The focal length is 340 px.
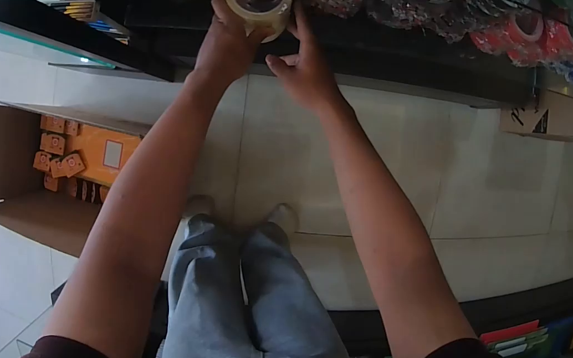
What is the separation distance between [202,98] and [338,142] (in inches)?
6.94

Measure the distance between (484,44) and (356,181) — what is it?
0.432 meters

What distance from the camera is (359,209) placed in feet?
1.315

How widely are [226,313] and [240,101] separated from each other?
716mm

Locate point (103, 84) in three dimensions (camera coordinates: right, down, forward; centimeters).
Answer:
(-71.0, -35.0, 114.5)

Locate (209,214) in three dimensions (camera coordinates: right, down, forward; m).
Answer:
(-0.264, 0.127, 1.159)

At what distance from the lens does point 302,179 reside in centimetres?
121.6

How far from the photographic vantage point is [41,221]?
0.767 m

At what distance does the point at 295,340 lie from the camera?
62.4 centimetres

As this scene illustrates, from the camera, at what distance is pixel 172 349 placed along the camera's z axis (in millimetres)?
608

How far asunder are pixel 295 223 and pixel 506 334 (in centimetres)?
99.2

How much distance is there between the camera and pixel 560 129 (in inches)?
36.71

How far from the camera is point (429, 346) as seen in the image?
0.282 m

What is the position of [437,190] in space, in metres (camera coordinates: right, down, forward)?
(0.601, 0.065, 1.264)

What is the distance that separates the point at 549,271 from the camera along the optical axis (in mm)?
1398

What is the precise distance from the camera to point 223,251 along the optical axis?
1.041 meters

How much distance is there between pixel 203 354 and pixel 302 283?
1.152ft
